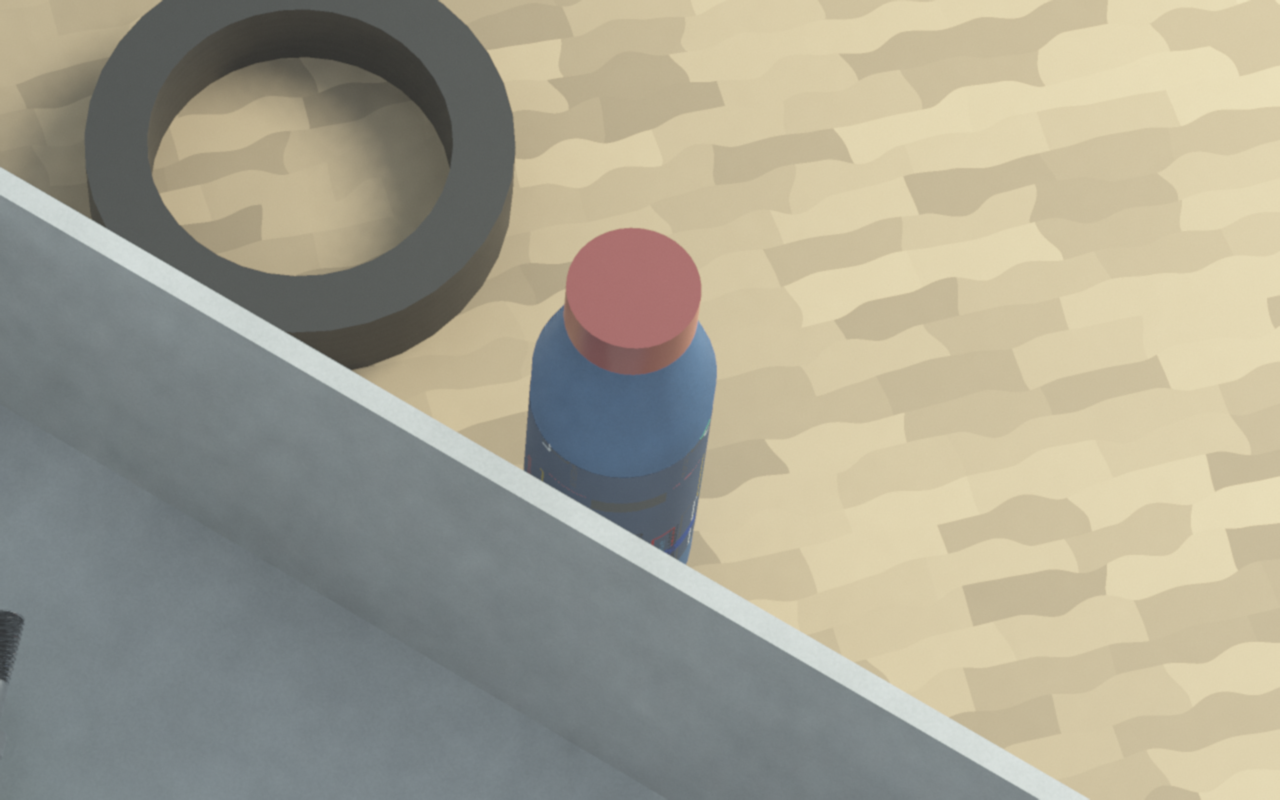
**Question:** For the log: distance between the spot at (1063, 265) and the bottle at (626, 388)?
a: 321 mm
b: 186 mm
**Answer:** b

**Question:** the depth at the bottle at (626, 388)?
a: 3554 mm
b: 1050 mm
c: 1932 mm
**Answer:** b

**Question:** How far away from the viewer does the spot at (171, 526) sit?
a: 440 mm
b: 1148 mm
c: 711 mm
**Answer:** b

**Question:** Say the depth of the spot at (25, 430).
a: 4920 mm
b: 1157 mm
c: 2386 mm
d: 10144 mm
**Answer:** b

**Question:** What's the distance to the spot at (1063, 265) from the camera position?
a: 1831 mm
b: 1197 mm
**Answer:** b

